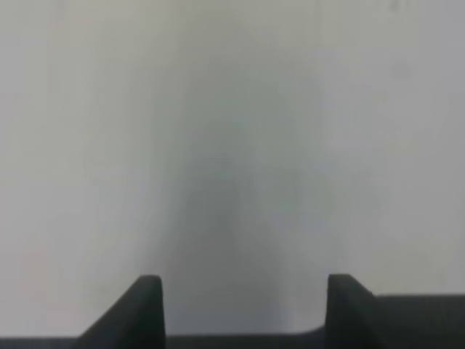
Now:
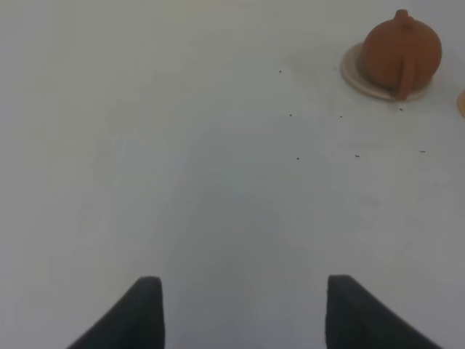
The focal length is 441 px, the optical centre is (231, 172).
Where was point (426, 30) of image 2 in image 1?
out of view
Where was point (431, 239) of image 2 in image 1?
[459, 126]
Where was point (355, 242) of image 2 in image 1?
[370, 131]
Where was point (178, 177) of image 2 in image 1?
[158, 48]
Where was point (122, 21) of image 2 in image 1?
out of view
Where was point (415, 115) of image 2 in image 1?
out of view
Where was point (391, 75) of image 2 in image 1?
out of view
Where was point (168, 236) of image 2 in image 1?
[151, 125]
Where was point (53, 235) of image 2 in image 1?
[14, 124]
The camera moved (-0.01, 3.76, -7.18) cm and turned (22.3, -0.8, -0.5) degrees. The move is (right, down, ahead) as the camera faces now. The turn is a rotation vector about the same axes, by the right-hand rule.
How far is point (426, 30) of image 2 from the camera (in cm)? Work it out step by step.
In image 1: out of view, so can't triangulate
Depth ≈ 49.7 cm
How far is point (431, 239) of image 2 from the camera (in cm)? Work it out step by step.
In image 1: (459, 126)
Lens distortion: small
With the camera's turn undone = (459, 126) rotated by (-22.3, 0.8, 0.5) degrees = (475, 304)
Disparity in y = 304 − 239 = 65 px
Pixels from centre = 304 − 172 = 132 px
Depth = (focal length × move down − pixels from centre × move ahead) ÷ disparity = (441 × 3.76 − 132 × (-7.18)) ÷ 65 = (1658.16 − (-947.76)) ÷ 65 = 2605.92 ÷ 65 = 40.1 cm
